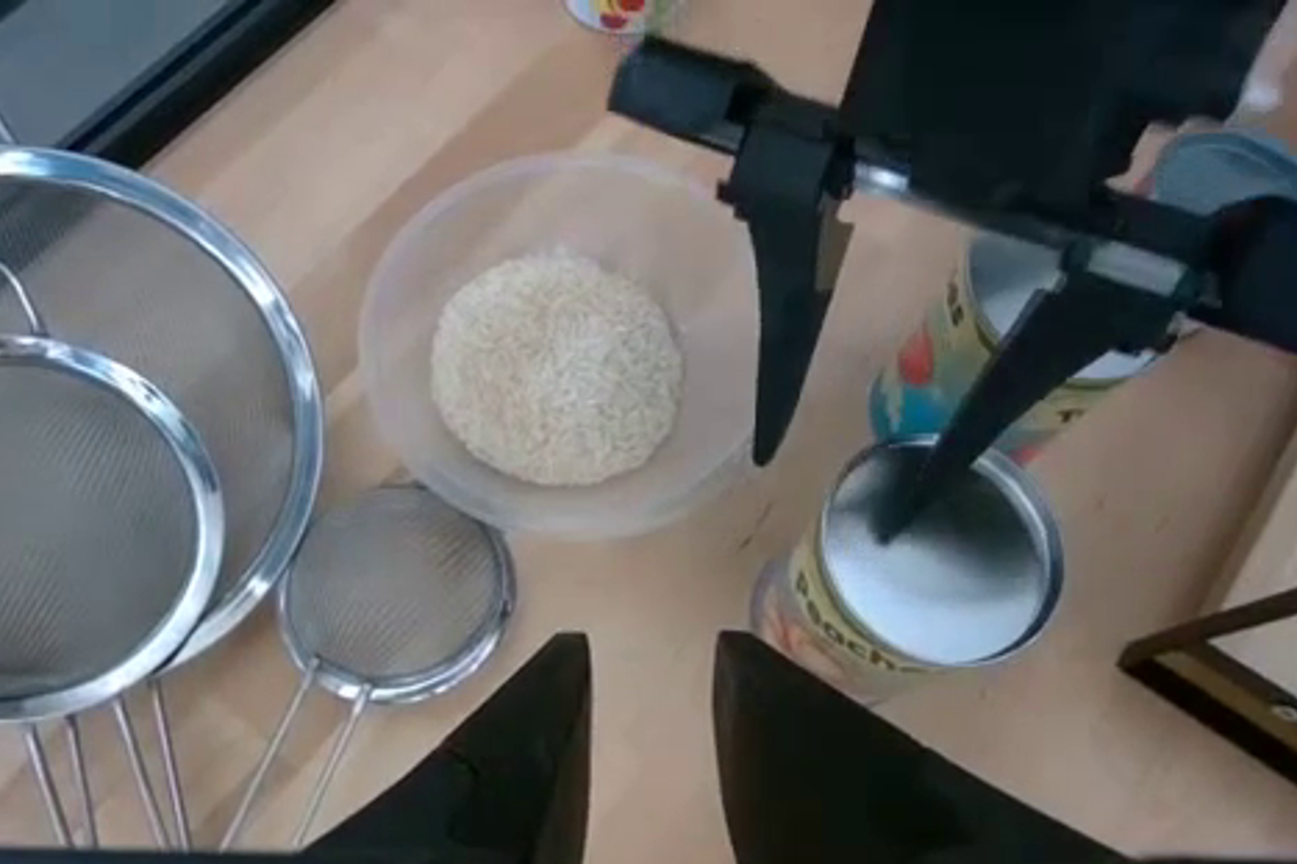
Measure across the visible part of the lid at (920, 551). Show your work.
True size: about 6.2 cm
Endpoints: (823, 551), (1059, 551)
Size in the image = 1059 - 823 = 236 px
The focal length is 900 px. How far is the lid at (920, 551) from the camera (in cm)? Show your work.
Distance from the camera = focal length * true size / size in the image = 900 * 6.2 / 236 = 23.6 cm
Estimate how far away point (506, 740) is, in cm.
7.6
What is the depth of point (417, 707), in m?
0.323
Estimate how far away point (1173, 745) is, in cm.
32.4
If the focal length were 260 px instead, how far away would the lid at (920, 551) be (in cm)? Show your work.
Distance from the camera = focal length * true size / size in the image = 260 * 6.2 / 236 = 6.8 cm
